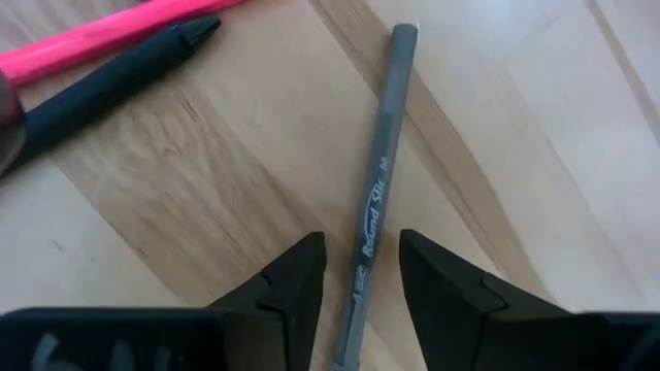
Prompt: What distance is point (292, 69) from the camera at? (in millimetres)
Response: about 94 millimetres

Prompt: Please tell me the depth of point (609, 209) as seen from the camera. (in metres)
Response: about 0.116 metres

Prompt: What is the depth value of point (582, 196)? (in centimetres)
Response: about 11.3 centimetres

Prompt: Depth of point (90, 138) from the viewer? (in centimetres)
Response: about 8.7 centimetres

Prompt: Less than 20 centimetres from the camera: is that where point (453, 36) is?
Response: yes

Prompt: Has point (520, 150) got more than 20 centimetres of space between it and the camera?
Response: no

